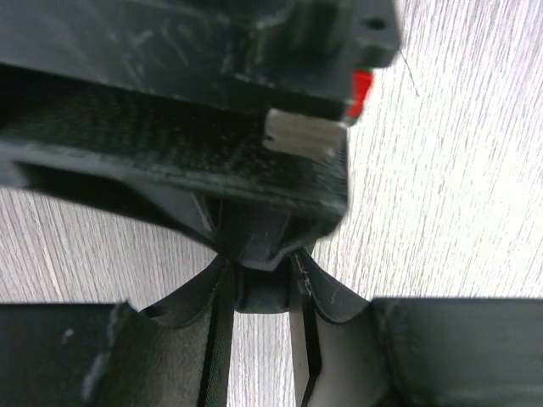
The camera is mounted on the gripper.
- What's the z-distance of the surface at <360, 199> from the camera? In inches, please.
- Roughly 6.0 in.
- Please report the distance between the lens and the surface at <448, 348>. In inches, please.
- Estimated at 1.3 in.
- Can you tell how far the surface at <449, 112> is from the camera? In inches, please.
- Somewhere near 5.4 in.
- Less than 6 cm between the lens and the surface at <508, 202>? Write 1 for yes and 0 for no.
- 0
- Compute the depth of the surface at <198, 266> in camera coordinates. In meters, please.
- It's 0.165 m away.
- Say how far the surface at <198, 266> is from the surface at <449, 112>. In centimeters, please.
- About 13.2 cm.
